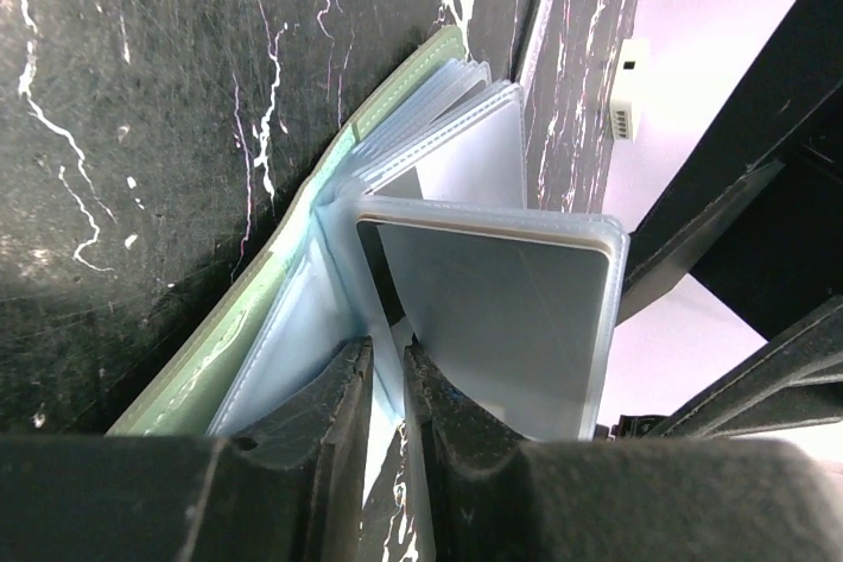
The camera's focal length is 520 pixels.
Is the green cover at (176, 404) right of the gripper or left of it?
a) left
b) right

a

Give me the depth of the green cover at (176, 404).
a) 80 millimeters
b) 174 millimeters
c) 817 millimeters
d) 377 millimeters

a

